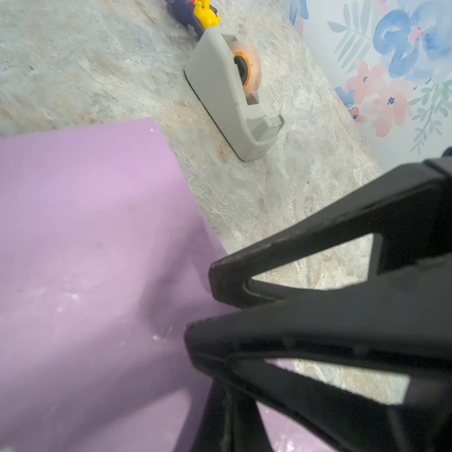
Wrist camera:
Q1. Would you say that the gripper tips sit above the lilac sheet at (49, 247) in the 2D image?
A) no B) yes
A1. A

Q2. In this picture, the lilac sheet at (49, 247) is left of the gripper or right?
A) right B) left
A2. B

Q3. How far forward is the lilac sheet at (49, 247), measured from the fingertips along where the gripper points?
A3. 0.005 m

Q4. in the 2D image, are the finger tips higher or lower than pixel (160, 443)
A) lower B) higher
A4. B

